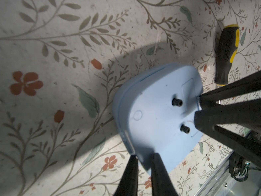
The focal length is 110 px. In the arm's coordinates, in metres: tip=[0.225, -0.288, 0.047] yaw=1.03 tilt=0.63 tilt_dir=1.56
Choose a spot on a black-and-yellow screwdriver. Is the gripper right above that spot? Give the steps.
Black-and-yellow screwdriver: pixel (225, 53)
Where the gripper would land: (143, 159)
Error right in the picture: about 0.151 m
Error up in the picture: about 0.095 m
Picture right, in the arm's axes = (cos(yaw), sin(yaw)) = (cos(1.03), sin(1.03)) = (0.515, 0.857)
Picture up, in the arm's axes = (-sin(yaw), cos(yaw)) = (-0.857, 0.515)
Move = error right * picture right + error up * picture up = 0.151 * (0.515, 0.857) + 0.095 * (-0.857, 0.515) = (-0.004, 0.178) m
Target = tip + move = (0.225, -0.288) + (-0.004, 0.178) = (0.221, -0.110) m
Distance to move = sqrt((-0.004)^2 + 0.178^2) = 0.178 m
Lined up (within 0.02 m)? 0.178 >= 0.02, so no
